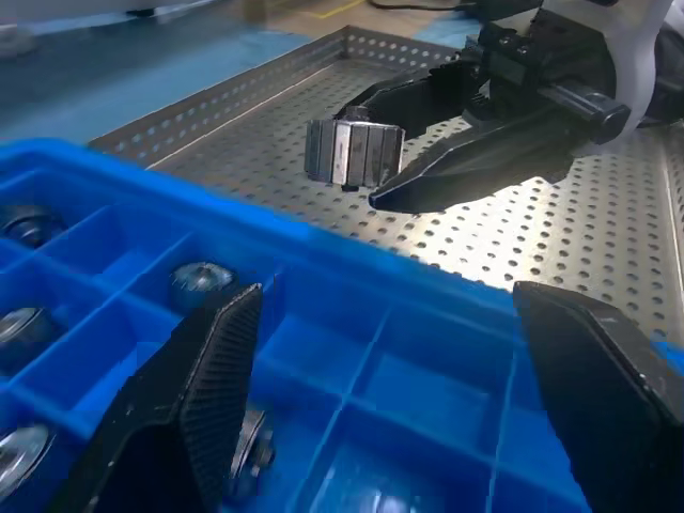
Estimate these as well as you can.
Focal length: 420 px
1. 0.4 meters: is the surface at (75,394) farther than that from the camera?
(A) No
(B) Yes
(A)
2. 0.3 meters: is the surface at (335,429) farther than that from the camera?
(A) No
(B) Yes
(A)
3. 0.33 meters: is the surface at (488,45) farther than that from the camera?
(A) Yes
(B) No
(B)
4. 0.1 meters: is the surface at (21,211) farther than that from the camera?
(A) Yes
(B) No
(A)
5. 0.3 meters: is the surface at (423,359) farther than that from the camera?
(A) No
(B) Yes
(A)
